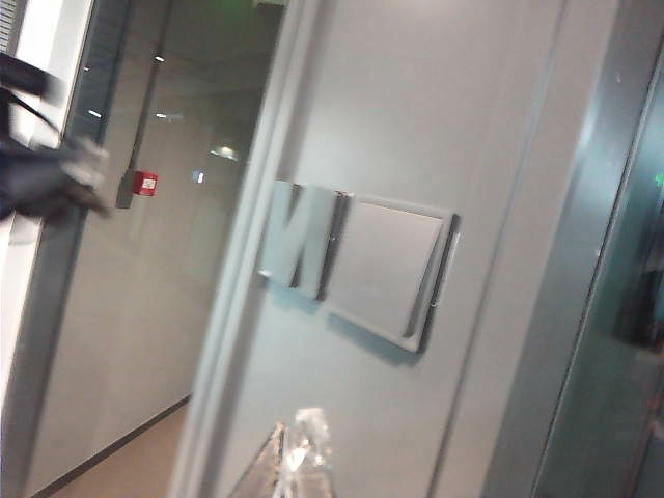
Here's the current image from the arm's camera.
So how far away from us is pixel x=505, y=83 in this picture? 0.262 meters
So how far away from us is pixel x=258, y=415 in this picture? 0.387 meters
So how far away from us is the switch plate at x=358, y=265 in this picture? 0.318 meters
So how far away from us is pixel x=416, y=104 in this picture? 0.313 meters
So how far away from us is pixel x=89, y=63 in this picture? 1.195 meters
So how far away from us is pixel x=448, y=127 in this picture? 0.289 meters
